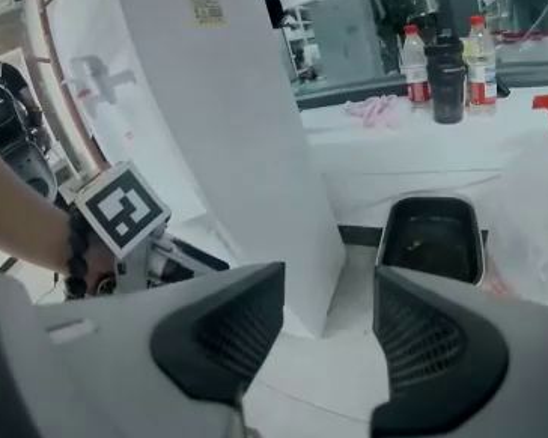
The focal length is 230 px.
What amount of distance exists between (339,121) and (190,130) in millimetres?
477

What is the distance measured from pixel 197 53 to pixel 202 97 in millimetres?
57

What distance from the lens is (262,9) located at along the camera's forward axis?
11.88 inches

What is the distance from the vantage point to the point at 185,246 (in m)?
0.330

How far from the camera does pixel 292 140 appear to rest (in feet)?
1.423

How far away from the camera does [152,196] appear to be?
0.216 metres

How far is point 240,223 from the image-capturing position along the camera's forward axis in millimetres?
344

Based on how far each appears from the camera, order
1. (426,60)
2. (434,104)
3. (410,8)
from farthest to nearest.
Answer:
(410,8) > (434,104) > (426,60)

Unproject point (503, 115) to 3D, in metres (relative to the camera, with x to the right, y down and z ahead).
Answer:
(0.512, -0.208, 0.309)

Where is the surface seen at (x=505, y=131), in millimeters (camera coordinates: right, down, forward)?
(464, -153, 287)

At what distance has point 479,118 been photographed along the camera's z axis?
1.116ft

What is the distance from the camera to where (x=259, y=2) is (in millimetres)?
293

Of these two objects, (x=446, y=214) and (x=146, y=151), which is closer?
(x=146, y=151)

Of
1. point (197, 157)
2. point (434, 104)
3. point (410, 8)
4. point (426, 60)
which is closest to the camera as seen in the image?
point (197, 157)

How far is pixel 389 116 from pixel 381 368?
612mm

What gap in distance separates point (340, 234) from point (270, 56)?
56.6cm

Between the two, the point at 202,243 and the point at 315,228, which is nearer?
the point at 202,243

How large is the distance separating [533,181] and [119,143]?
67.1cm

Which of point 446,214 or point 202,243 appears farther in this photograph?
point 446,214

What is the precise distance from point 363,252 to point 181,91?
0.659m

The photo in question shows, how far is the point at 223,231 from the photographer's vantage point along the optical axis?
1.093 ft

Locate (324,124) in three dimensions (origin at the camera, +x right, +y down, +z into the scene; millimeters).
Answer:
(142, -277, 618)

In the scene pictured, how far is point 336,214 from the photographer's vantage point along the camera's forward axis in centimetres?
68.0
